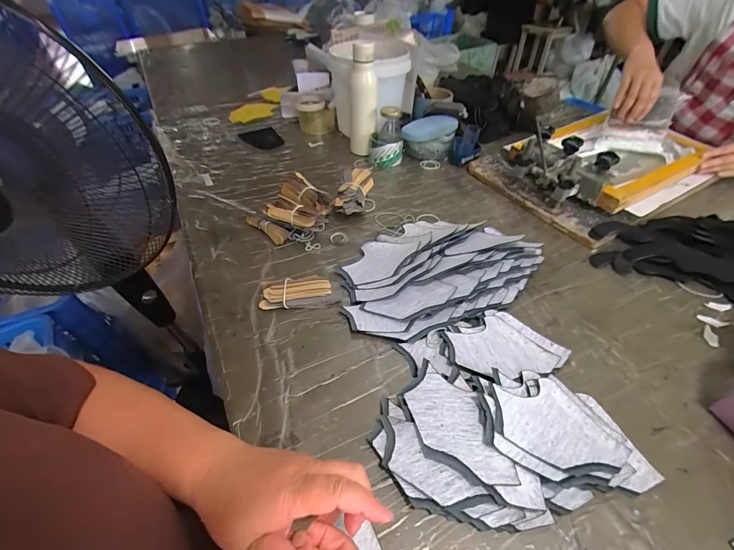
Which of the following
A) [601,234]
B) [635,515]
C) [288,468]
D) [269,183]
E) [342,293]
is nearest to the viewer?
[288,468]

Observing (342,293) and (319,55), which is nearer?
(342,293)

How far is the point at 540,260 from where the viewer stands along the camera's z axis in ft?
1.854

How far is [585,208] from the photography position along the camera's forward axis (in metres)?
0.665

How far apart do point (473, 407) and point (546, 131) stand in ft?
1.996

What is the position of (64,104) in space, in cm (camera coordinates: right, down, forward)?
(-42.6, -24.0, 46.2)

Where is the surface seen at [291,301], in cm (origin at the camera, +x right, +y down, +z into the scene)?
(-11.4, 4.0, 49.5)

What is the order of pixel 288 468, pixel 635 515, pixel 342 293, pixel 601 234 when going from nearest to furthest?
pixel 288 468, pixel 635 515, pixel 342 293, pixel 601 234

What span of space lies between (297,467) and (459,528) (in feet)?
0.604

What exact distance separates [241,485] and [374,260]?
1.254 ft

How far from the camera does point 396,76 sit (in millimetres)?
823

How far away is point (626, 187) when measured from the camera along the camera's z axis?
628 mm

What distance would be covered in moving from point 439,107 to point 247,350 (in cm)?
72.0

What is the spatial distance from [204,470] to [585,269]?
0.612m

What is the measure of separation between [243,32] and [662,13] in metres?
1.698

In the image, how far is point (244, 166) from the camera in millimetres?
802

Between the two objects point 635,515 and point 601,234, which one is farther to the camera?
point 601,234

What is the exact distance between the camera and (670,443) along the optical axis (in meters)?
0.367

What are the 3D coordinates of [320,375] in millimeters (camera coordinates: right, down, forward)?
(-59, 129, 422)

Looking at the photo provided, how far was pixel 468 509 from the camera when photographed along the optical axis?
0.312 metres

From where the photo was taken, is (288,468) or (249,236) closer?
(288,468)

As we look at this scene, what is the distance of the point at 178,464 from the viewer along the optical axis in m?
0.260

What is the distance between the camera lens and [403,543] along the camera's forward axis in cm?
30.6
